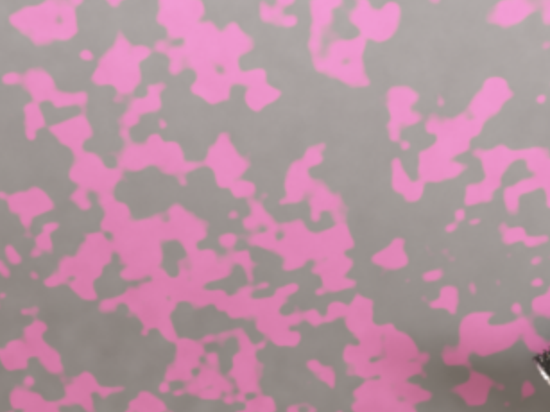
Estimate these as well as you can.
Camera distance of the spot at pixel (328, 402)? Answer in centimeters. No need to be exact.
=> About 18 centimeters from the camera.
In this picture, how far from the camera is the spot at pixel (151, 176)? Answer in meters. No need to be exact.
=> 0.15 meters.
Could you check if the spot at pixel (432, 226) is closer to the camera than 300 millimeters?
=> Yes.
